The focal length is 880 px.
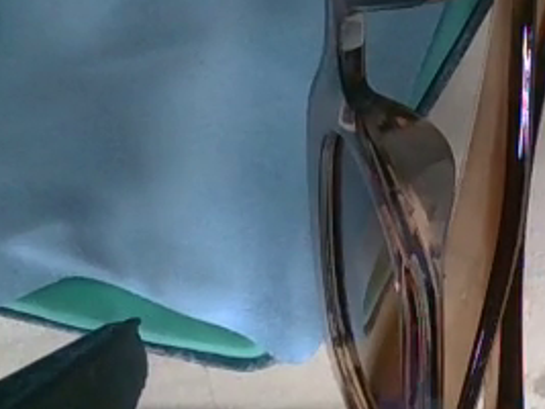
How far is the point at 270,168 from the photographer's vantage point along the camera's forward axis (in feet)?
0.477

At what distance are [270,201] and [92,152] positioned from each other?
29 millimetres

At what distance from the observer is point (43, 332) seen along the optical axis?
0.199 metres

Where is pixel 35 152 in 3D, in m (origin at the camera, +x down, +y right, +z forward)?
(-0.008, -0.034, 0.139)

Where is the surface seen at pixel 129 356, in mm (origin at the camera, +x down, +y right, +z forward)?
(24, -22, 147)

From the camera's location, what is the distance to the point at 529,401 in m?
0.233

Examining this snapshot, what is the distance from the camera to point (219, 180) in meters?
0.147

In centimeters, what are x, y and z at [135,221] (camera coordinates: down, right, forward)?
(0.3, -2.2, 15.1)

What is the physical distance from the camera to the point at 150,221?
5.97 inches

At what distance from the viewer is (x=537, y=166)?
0.549 feet

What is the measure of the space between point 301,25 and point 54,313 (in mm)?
71

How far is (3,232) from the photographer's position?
0.485ft

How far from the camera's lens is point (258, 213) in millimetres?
151

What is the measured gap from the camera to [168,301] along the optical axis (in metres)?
0.162

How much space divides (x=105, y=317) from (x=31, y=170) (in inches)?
1.44
